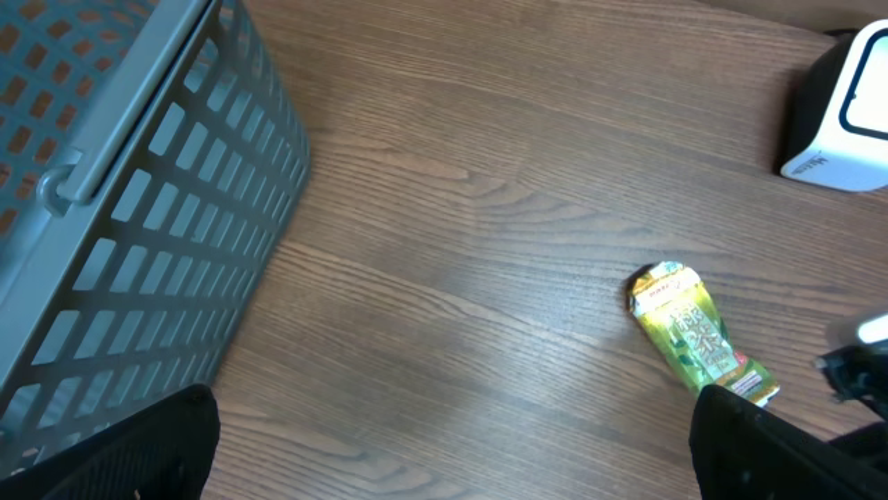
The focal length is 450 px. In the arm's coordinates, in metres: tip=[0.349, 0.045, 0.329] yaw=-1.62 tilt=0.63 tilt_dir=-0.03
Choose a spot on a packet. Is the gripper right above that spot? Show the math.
Packet: at (673, 310)
Where the gripper would land: (448, 350)
Offset right in the image ≈ 0.194 m
Offset up in the image ≈ 0.038 m
Image right, in the arm's axes = (cos(yaw), sin(yaw)) = (cos(-1.62), sin(-1.62)) = (-0.049, -0.999)
Image up, in the arm's axes = (-sin(yaw), cos(yaw)) = (0.999, -0.049)
Move = offset right × image right + offset up × image up = 0.194 × (-0.049, -0.999) + 0.038 × (0.999, -0.049) = (0.028, -0.196) m
New position = tip + move = (0.349, 0.045) + (0.028, -0.196) = (0.377, -0.151) m
Distance to move = √(0.028² + (-0.196)²) = 0.198 m
Lined up (within 0.02 m)? 0.198 ≥ 0.02, so no
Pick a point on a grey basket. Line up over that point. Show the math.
Grey basket: at (181, 136)
Where the gripper would land: (448, 350)
Offset right in the image ≈ -0.136 m
Offset up in the image ≈ 0.112 m
Image right, in the arm's axes = (cos(yaw), sin(yaw)) = (cos(-1.62), sin(-1.62)) = (-0.049, -0.999)
Image up, in the arm's axes = (-sin(yaw), cos(yaw)) = (0.999, -0.049)
Move = offset right × image right + offset up × image up = -0.136 × (-0.049, -0.999) + 0.112 × (0.999, -0.049) = (0.119, 0.130) m
New position = tip + move = (0.349, 0.045) + (0.119, 0.130) = (0.468, 0.175) m
Distance to move = √(0.119² + 0.130²) = 0.176 m
Lined up before moving (within 0.02 m)? 0.176 ≥ 0.02, so no
